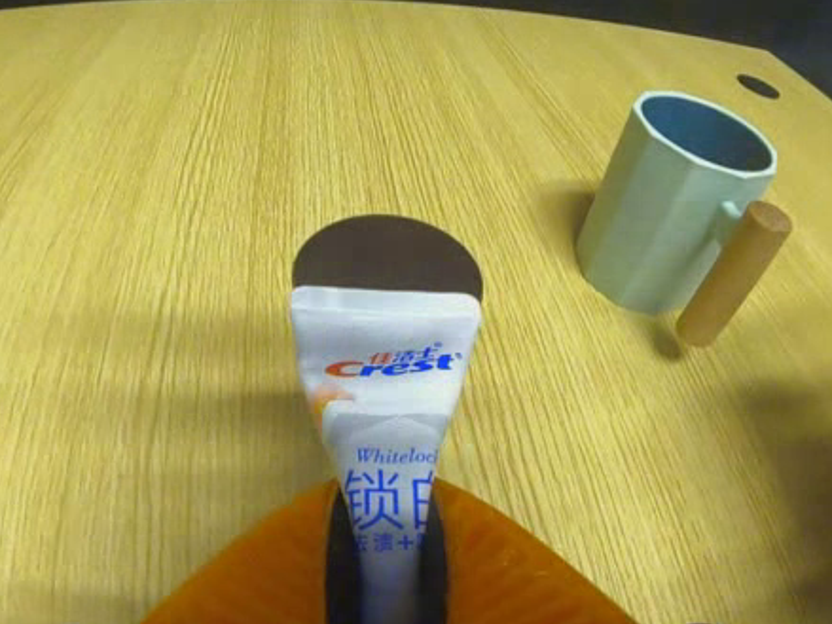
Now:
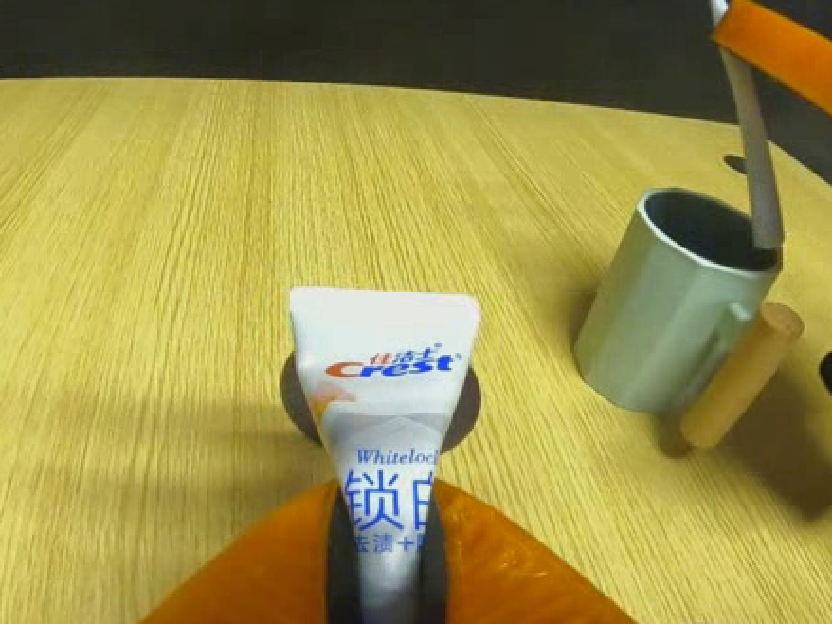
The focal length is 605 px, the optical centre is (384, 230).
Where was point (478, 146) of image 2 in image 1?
[495, 55]
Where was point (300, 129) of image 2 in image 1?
[315, 41]
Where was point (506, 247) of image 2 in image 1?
[513, 148]
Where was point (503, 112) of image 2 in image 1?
[521, 22]
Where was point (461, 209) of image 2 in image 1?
[477, 120]
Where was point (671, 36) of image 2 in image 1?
out of view
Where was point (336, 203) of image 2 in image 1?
[343, 114]
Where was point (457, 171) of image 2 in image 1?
[473, 80]
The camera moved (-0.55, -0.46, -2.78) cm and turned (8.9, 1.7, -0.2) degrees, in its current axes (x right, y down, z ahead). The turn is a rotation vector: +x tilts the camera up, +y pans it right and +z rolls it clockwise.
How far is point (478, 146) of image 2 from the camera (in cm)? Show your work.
Same point in image 1: (495, 55)
Lens distortion: too large to triangulate
Depth ≈ 58.5 cm
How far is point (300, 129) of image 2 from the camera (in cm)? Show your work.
Same point in image 1: (315, 41)
Lens distortion: too large to triangulate
Depth ≈ 56.7 cm
